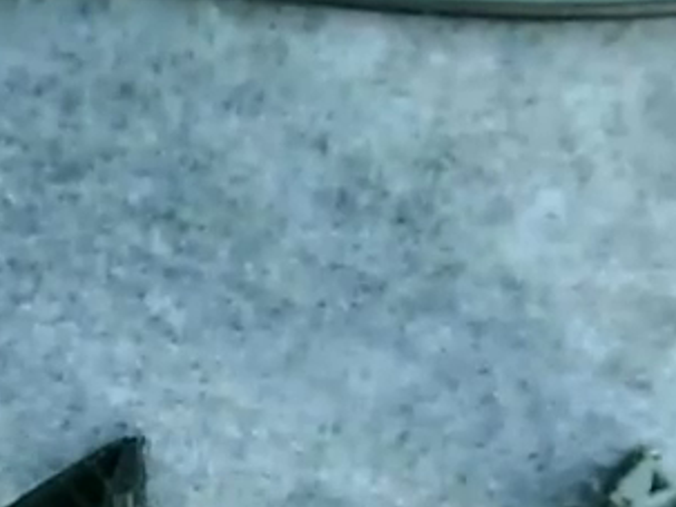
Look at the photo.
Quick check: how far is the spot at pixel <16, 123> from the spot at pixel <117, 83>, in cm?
1.1 centimetres
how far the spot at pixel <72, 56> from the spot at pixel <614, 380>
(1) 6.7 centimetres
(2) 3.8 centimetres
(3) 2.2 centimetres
(1) 6.7 centimetres
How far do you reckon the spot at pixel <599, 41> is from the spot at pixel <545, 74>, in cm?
0.5 centimetres
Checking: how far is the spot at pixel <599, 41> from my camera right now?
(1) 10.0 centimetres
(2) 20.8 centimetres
(1) 10.0 centimetres
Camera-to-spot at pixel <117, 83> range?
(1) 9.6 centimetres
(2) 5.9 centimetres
(1) 9.6 centimetres
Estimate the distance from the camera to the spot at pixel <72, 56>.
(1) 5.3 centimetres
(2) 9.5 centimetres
(2) 9.5 centimetres
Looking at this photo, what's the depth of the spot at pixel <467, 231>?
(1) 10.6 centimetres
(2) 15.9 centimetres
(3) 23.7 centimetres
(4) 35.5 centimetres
(1) 10.6 centimetres
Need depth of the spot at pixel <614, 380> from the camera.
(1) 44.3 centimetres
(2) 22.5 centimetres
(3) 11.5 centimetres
(3) 11.5 centimetres
